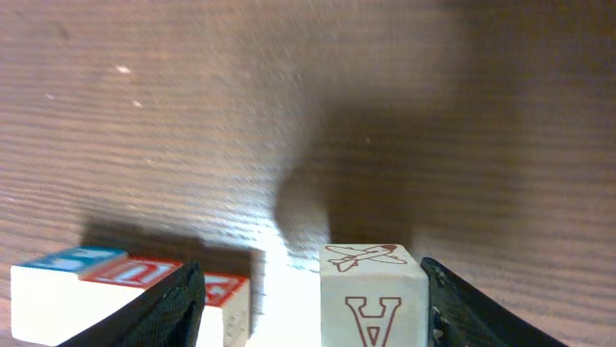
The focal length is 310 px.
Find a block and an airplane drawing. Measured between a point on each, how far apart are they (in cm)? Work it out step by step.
Block: pixel (375, 300), depth ≈ 8.5 cm
Airplane drawing: pixel (375, 253), depth ≈ 10.5 cm
Difference in the image plane ≈ 0.9 cm
Depth difference = 10.5 − 8.5 = 2.0 cm
Total distance = √(difference in the image plane² + depth difference²) = √(0.9² + 2.0²) = 2.2 cm
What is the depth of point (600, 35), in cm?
10.9
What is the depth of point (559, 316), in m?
0.12
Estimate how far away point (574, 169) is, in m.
0.11
